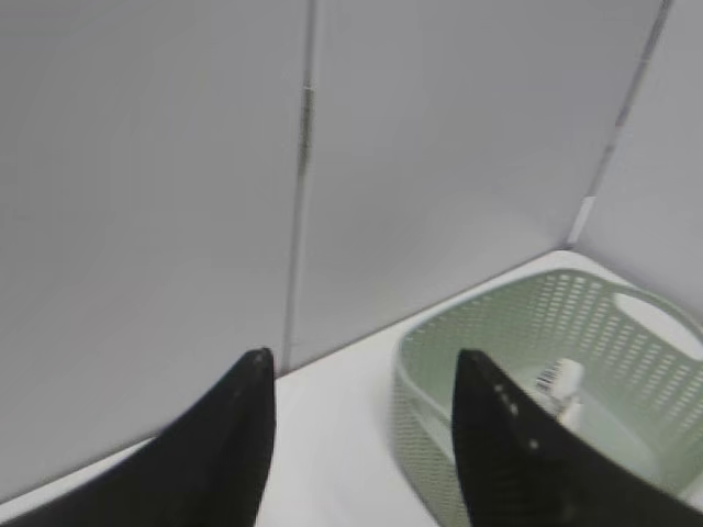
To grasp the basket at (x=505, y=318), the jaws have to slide right.
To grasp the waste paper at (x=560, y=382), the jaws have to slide right.
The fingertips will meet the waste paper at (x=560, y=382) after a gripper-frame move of 6.1 in to the right, 6.7 in down and 9.8 in forward.
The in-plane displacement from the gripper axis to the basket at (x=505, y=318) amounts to 4.5 in to the right and 5.0 in down.
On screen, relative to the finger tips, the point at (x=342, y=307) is higher.
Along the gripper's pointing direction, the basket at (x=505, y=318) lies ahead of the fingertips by 10.6 in.
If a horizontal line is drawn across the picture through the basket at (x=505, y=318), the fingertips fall below it.
